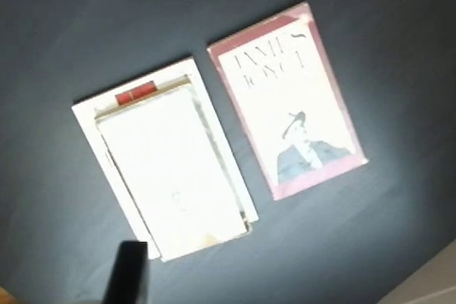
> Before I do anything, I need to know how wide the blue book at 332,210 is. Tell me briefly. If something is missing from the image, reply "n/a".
n/a
